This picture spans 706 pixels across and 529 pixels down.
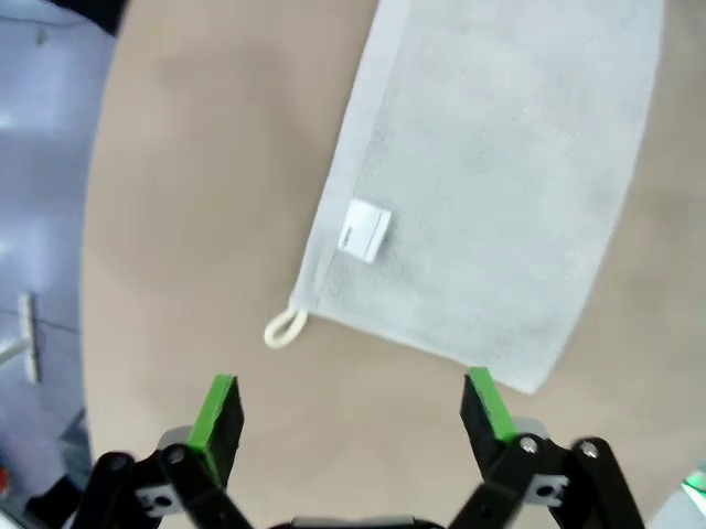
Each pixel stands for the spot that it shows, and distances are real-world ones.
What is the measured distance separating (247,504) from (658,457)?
1.247ft

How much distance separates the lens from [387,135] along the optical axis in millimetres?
218

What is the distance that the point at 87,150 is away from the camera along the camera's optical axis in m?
1.155

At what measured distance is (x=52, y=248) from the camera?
1.284 m

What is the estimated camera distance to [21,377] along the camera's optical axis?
152.0 centimetres

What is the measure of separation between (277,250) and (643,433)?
326mm

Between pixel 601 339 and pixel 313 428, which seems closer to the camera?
pixel 601 339

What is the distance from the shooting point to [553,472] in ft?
0.286

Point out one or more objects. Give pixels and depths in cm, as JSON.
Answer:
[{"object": "small square label", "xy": [364, 231], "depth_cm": 23.5}]

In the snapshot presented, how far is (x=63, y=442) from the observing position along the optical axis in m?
1.020

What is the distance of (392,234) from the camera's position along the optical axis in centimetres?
23.4

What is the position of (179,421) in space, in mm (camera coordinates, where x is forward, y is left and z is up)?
(298, 144, -125)

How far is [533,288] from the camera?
0.761ft

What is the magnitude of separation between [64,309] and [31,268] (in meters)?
0.256

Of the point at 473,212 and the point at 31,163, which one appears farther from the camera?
the point at 31,163

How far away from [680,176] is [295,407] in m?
0.317

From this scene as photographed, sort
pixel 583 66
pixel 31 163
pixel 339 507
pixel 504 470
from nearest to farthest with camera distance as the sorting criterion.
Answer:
1. pixel 504 470
2. pixel 583 66
3. pixel 339 507
4. pixel 31 163

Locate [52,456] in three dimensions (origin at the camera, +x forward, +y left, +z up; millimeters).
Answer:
(1657, 1726, -1067)
